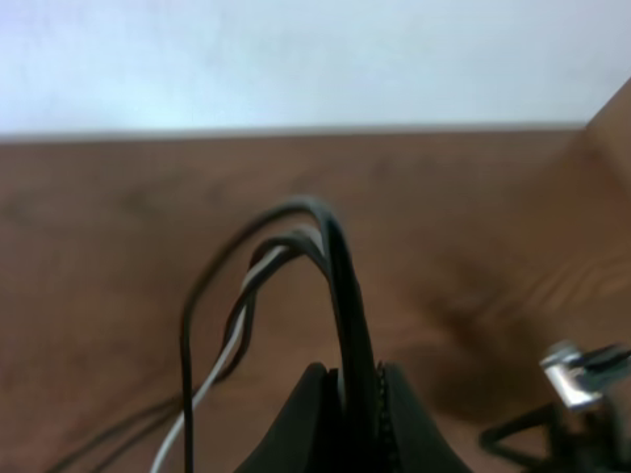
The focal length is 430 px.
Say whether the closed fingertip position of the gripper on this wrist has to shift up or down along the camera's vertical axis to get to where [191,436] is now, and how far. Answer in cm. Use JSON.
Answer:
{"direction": "down", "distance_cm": 14.8}

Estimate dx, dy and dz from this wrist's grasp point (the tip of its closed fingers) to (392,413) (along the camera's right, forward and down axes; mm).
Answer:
(5, -25, -5)

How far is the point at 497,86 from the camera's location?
2.204ft

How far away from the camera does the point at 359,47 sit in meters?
0.532

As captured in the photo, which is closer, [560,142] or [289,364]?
[289,364]

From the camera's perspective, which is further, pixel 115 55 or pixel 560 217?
pixel 560 217

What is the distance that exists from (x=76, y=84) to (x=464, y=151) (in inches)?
22.42

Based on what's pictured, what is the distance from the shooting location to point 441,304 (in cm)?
54.0

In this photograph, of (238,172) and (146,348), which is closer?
(146,348)

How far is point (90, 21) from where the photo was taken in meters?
0.417

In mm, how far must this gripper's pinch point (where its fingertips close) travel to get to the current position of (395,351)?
415

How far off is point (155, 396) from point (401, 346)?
0.263 metres

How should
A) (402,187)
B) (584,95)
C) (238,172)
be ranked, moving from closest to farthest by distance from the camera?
(238,172) → (402,187) → (584,95)

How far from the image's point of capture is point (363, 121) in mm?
643

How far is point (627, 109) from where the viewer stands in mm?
789

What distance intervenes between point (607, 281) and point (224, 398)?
604 mm

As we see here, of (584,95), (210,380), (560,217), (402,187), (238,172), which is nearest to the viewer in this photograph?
(210,380)

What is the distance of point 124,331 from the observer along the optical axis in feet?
1.418

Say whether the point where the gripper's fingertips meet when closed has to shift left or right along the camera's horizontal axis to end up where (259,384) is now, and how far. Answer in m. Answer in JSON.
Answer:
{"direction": "left", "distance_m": 0.063}

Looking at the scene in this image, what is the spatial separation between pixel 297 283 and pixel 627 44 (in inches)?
27.77

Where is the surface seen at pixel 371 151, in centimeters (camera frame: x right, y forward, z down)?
(8.9, 66.3, -13.2)

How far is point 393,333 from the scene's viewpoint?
0.501m

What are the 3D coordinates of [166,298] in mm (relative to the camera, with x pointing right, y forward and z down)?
(-154, 460, 65)

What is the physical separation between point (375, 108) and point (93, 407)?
1.650 ft

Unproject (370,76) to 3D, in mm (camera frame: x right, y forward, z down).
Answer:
(75, 576, -217)

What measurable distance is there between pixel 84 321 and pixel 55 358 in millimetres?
39

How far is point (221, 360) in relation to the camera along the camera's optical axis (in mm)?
438
